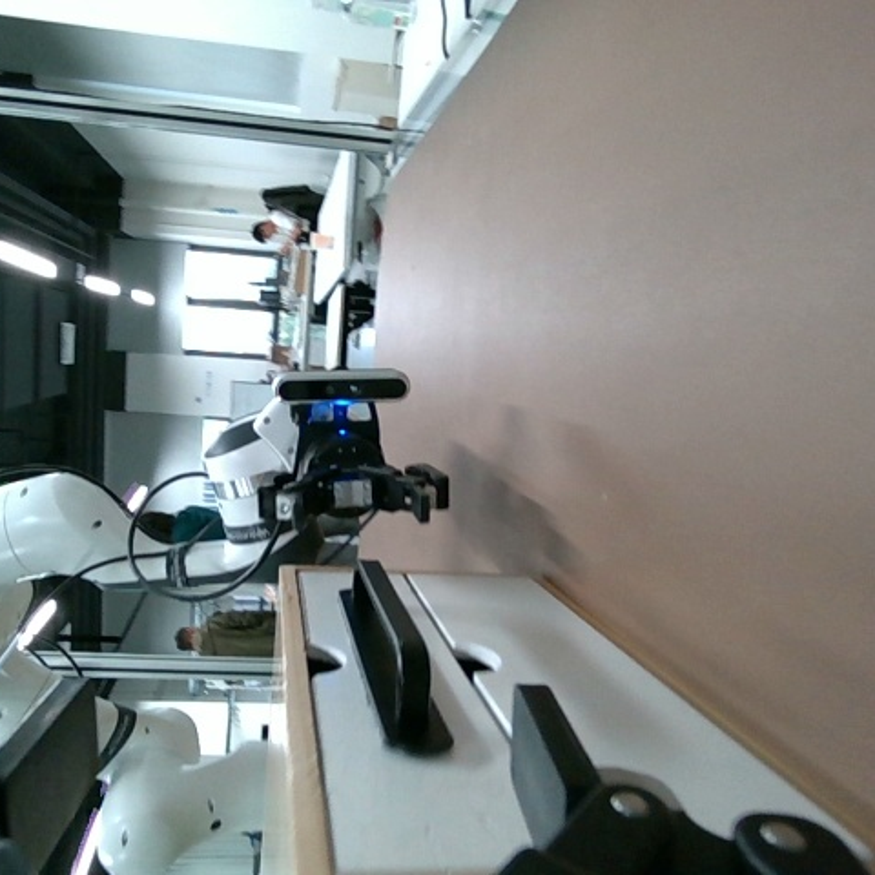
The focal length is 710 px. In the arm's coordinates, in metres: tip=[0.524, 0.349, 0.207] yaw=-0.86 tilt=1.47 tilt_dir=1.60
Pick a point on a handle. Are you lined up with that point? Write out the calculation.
Handle: at (394, 657)
Spot straight below the gripper: right of the picture
Gap right in the picture ≈ -0.129 m
Gap up in the picture ≈ 0.044 m
Picture right, in the arm's axes = (cos(yaw), sin(yaw)) = (cos(-0.86), sin(-0.86)) = (0.652, -0.758)
Picture up, in the arm's axes = (-sin(yaw), cos(yaw)) = (0.758, 0.652)
Move = gap right × picture right + gap up × picture up = -0.129 × (0.652, -0.758) + 0.044 × (0.758, 0.652) = (-0.051, 0.126) m
New position = tip + move = (0.524, 0.349) + (-0.051, 0.126) = (0.473, 0.475) m
Length of the move = √((-0.051)² + 0.126²) = 0.136 m
Lined up (within 0.02 m)? 0.136 ≥ 0.02, so no
